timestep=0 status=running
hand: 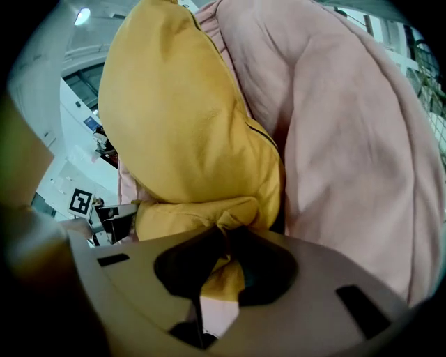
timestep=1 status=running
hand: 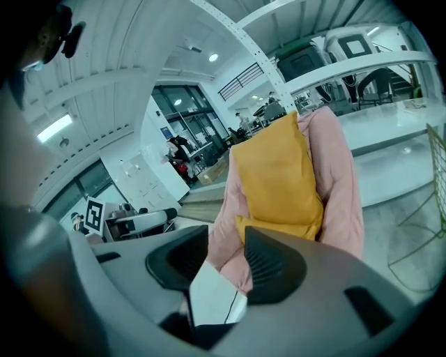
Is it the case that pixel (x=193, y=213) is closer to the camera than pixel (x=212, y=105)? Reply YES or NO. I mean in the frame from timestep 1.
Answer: YES
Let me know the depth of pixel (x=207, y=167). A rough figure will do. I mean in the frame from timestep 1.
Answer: 270 cm
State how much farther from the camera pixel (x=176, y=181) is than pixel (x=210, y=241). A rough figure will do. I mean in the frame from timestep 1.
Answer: 226 cm
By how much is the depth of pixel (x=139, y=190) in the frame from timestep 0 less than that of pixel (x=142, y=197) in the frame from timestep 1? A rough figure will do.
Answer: 175 cm
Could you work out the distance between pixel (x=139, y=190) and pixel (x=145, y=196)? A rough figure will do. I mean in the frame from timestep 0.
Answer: 3 cm
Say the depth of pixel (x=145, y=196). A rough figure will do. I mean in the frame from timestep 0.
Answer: 29 cm
